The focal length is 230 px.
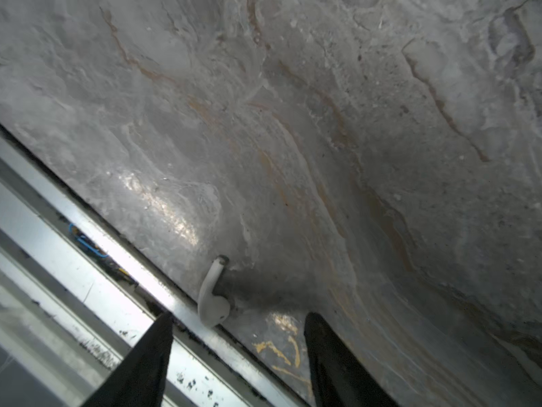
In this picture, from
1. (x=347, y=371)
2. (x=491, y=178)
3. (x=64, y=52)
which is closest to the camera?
(x=347, y=371)

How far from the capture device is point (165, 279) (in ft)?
0.397

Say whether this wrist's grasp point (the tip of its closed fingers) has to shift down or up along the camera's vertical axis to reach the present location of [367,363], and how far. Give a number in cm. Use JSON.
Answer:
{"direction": "down", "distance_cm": 3.3}

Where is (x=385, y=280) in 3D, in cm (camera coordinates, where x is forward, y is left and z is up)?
(13.2, -5.9, -3.8)

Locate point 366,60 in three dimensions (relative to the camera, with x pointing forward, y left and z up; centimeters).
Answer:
(12.1, -4.7, 6.8)

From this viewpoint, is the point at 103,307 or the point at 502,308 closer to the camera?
the point at 103,307

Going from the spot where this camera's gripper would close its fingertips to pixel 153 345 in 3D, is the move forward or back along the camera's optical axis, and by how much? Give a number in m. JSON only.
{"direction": "back", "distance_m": 0.025}

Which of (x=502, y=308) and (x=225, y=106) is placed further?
(x=502, y=308)

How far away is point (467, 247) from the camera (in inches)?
5.30

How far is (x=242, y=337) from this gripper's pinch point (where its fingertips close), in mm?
38

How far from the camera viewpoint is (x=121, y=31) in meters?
0.107

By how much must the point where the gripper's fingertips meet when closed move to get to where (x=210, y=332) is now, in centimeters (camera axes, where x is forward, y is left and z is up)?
(3.0, 1.9, -1.9)

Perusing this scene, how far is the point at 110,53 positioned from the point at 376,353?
0.207m

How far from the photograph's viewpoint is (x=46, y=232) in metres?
0.110

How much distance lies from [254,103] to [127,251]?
0.334 feet

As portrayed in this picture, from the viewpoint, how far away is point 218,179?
11.8 cm

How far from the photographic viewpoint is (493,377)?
0.142 metres

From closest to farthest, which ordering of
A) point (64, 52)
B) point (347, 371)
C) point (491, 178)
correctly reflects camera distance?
1. point (347, 371)
2. point (64, 52)
3. point (491, 178)

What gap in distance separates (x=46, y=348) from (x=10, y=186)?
87 mm

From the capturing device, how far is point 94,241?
113mm

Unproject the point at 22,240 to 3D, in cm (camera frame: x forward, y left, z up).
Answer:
(10.8, 13.8, -2.0)

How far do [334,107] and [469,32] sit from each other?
0.072 meters

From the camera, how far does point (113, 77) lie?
0.355 feet

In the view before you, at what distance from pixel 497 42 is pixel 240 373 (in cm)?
20.6

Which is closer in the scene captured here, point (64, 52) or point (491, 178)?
point (64, 52)

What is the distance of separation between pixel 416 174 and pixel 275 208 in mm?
74

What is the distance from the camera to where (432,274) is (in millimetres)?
134
